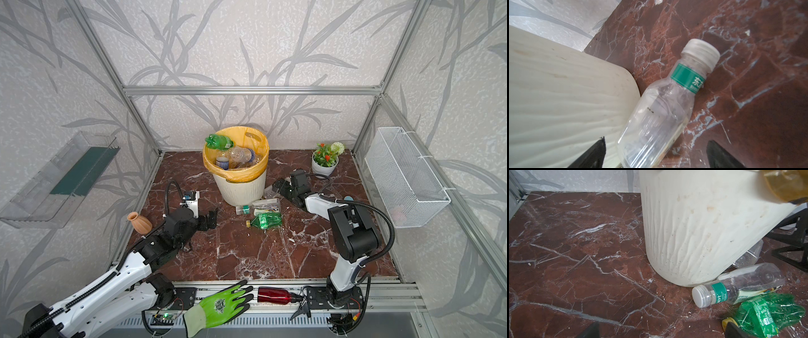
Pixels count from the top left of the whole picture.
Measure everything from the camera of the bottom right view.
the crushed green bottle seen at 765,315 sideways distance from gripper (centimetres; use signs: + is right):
20.2
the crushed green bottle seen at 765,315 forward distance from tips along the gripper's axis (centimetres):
10.8
